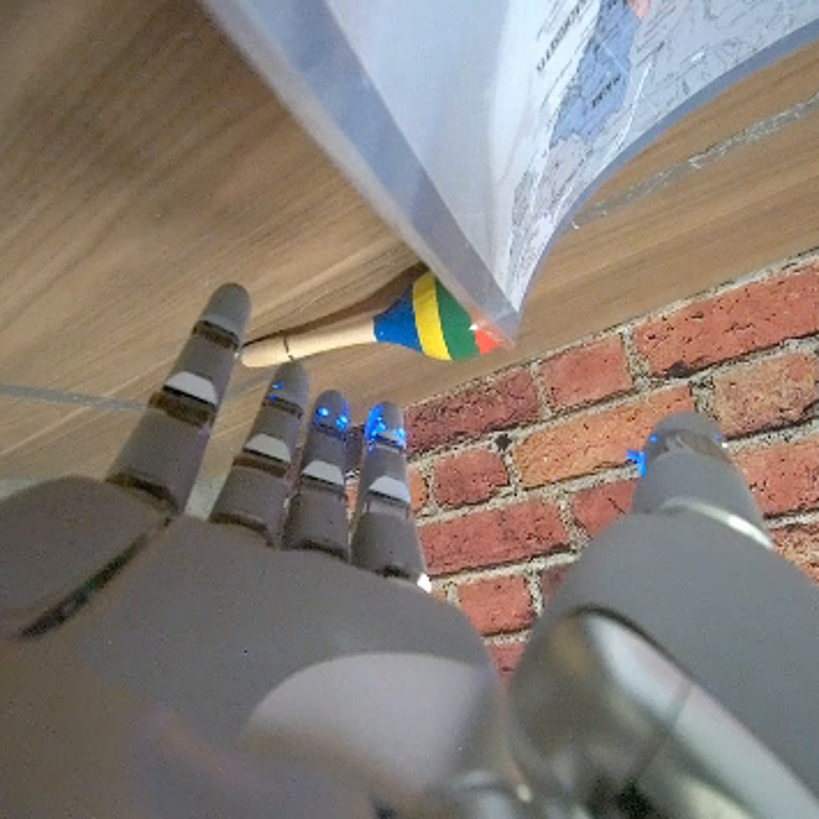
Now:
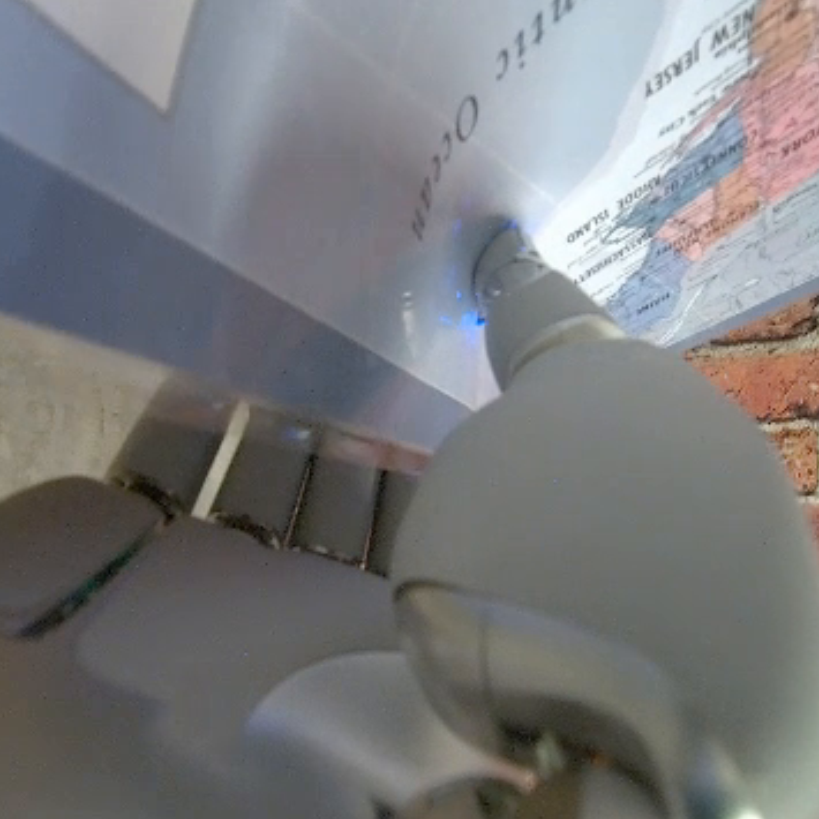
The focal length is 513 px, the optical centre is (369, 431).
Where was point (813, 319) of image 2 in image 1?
out of view
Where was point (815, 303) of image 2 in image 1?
out of view
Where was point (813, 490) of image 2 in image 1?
out of view
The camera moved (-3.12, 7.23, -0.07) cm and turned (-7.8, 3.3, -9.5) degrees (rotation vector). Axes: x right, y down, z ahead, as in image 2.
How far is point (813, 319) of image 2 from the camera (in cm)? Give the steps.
Match in image 1: out of view, so can't triangulate
Depth by eye ≈ 47.6 cm
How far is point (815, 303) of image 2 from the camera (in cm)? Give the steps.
Match in image 1: out of view, so can't triangulate
Depth by eye ≈ 47.5 cm
